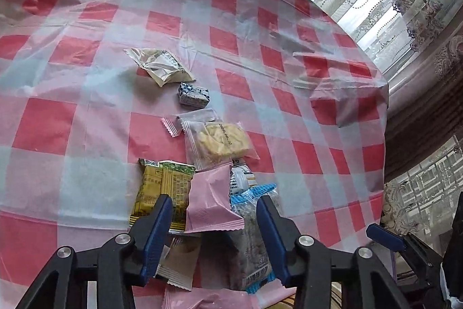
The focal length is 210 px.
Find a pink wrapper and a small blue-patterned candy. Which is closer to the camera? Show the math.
Pink wrapper: at (212, 203), depth: about 12.9 cm
Small blue-patterned candy: at (193, 94), depth: about 22.6 cm
Compare the depths: 12.9 < 22.6
Closer: pink wrapper
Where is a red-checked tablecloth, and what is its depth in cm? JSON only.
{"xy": [47, 121], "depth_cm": 14.5}
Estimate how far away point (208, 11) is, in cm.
34.2
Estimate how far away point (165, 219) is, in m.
0.099
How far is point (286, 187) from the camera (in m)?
0.243
